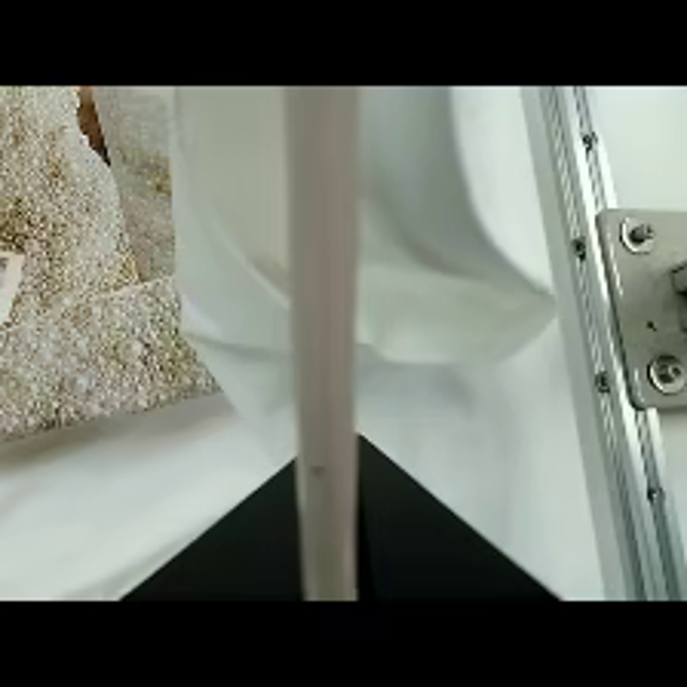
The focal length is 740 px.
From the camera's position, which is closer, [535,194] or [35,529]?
[35,529]

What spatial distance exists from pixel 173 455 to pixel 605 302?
21.7 cm

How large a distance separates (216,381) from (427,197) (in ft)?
0.444

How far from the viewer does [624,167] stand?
39.1 cm

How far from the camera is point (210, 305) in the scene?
0.300 metres

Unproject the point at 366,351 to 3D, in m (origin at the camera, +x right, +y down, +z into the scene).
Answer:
(0.021, -0.002, 0.327)

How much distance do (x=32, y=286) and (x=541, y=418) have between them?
0.231 meters

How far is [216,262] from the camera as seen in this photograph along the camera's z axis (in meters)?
0.299

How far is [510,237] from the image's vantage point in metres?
0.358

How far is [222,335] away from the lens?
0.300 meters

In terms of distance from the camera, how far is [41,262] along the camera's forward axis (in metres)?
0.292

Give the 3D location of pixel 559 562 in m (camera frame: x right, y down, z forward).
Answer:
(0.108, 0.094, 0.332)

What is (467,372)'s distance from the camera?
0.339 meters

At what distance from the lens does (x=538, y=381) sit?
34.9 centimetres

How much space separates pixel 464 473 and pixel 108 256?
17.8 cm

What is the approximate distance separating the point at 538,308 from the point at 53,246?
22.2 cm

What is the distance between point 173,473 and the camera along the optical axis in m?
0.288

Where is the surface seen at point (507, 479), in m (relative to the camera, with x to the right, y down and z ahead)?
(0.085, 0.057, 0.333)

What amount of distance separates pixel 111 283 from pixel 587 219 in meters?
0.232

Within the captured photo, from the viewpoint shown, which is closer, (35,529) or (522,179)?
(35,529)
